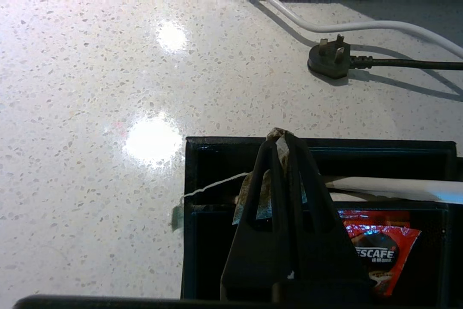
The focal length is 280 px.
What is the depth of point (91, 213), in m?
0.221
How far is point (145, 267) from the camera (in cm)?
21.6
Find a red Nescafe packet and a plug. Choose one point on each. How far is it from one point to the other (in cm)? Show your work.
Red Nescafe packet: pixel (382, 235), depth ≈ 18.6 cm
Plug: pixel (329, 62), depth ≈ 25.6 cm
Offset across the image ≈ 14.2 cm
Depth offset = 25.6 - 18.6 = 7.0 cm
Distance = √(offset across the image² + depth offset²) = √(14.2² + 7.0²) = 15.8 cm
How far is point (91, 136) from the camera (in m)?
0.233
